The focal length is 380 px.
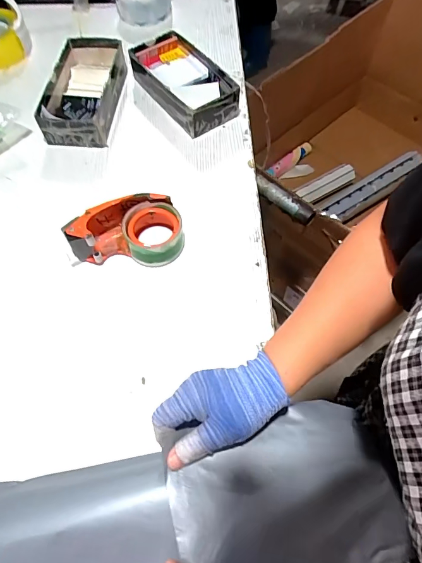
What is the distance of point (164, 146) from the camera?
0.646 meters

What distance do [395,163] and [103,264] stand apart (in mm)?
1150

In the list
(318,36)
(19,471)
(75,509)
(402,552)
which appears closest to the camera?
(402,552)

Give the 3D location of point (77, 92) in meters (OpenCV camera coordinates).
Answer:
(-0.243, -0.343, 0.700)

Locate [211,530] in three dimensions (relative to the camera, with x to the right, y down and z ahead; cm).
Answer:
(0.0, 21.2, 32.2)

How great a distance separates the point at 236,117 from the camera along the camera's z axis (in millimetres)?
688

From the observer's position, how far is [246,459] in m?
0.360

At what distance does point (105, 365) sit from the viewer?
541 mm

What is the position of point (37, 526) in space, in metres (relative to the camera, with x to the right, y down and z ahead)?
(-0.165, 0.232, 0.355)

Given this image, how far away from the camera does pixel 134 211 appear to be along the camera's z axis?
541 millimetres

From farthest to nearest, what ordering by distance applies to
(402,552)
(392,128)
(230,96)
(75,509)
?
(392,128), (230,96), (75,509), (402,552)

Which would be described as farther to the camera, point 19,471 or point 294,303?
point 294,303

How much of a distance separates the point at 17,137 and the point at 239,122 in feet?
1.293

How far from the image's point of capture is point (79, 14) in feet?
2.681

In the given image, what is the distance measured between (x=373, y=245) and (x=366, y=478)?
219 millimetres

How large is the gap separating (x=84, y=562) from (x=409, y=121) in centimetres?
164.3

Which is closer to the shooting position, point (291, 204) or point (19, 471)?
point (19, 471)

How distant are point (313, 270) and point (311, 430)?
598mm

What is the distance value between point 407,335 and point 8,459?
18.50 inches

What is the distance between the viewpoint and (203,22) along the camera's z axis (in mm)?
813

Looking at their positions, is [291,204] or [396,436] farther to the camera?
[291,204]

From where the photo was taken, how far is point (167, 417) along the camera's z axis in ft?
1.143

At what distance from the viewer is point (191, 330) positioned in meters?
0.547
